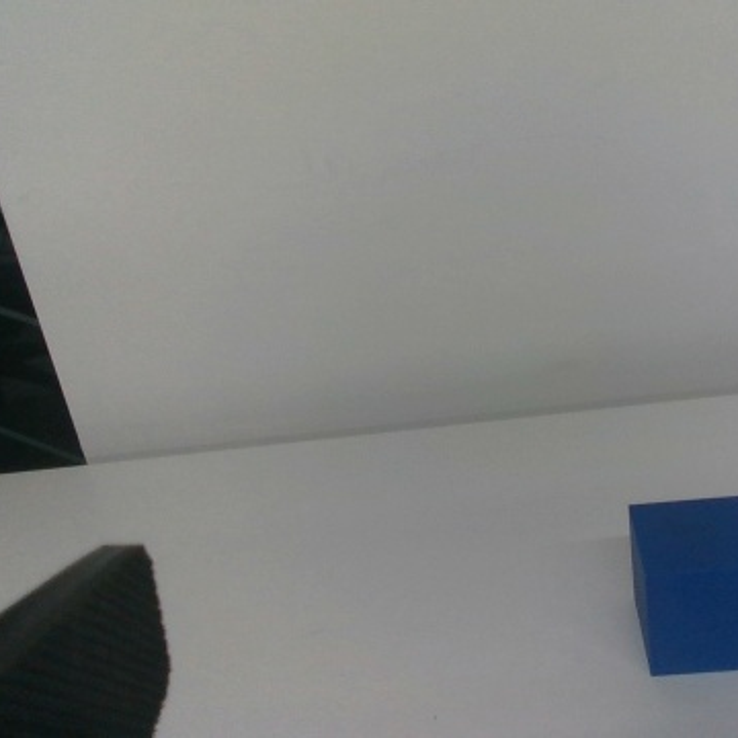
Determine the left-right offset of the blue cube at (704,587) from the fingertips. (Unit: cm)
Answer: The arm's lateral step to align the jaws with the blue cube at (704,587) is 7.9cm to the right.
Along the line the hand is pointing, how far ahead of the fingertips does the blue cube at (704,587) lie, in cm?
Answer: The axial distance from the jaws to the blue cube at (704,587) is 19.6cm.
